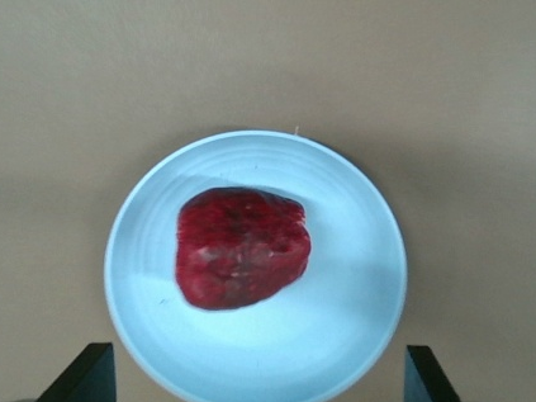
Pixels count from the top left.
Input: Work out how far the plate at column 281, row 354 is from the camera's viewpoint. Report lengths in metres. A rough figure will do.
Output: Roughly 0.36 m.
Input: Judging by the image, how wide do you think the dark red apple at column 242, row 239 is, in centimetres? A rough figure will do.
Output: I'd put it at 8 cm.
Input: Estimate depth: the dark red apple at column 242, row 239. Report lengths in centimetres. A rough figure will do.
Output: 27 cm.
